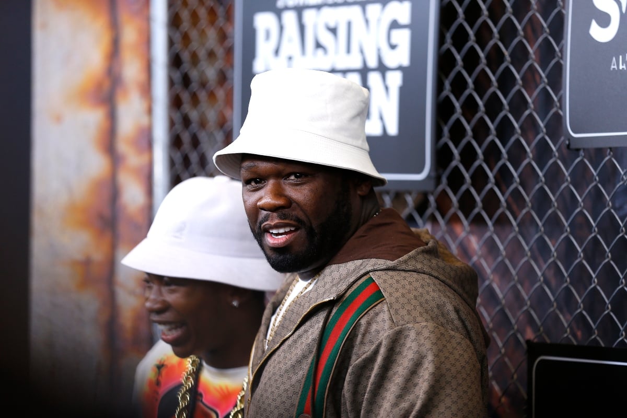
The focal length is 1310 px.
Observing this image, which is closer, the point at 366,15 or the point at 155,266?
the point at 155,266

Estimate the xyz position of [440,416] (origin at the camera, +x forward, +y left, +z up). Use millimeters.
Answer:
(2904, -281, -461)

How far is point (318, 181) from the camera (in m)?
3.66

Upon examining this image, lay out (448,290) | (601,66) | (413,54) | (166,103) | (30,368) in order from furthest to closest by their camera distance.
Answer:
(166,103) > (413,54) > (601,66) > (448,290) > (30,368)

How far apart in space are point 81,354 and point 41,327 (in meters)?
0.34

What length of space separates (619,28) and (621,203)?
2.36 ft

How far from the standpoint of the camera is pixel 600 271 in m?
4.98

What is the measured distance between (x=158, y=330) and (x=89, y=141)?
1119 mm

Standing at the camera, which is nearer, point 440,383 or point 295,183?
point 440,383

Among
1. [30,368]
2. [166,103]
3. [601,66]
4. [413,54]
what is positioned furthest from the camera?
[166,103]

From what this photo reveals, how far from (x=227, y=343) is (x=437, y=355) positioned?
1820 mm

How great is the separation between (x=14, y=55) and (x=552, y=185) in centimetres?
279

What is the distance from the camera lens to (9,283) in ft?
20.4

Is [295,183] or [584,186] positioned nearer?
[295,183]

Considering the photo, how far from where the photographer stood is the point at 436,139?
552 cm

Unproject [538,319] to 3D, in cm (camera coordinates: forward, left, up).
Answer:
(518, -89, -44)

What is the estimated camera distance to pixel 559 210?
5145 millimetres

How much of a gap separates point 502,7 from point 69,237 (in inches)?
113

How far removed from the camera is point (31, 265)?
23.8 feet

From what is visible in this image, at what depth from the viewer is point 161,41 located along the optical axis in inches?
263

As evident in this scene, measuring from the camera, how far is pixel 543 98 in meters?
5.21

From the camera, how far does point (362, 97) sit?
3770 millimetres

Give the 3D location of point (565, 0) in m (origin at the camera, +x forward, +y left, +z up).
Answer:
(4.79, -0.92, 0.76)
